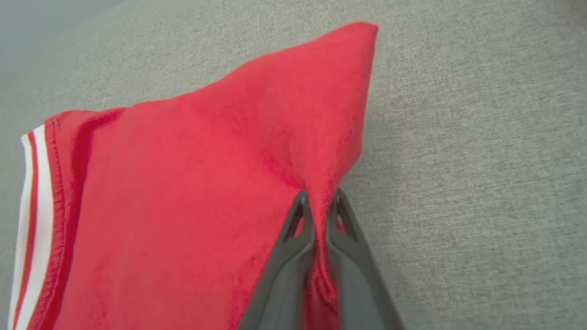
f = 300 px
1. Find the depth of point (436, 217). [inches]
About 5.2 in.
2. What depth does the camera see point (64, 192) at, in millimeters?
Approximately 200 mm.
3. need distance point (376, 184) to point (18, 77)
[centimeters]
Around 42.0 cm.
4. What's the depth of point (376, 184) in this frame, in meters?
0.145 m.
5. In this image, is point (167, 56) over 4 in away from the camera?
yes
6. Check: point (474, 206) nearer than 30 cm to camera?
yes
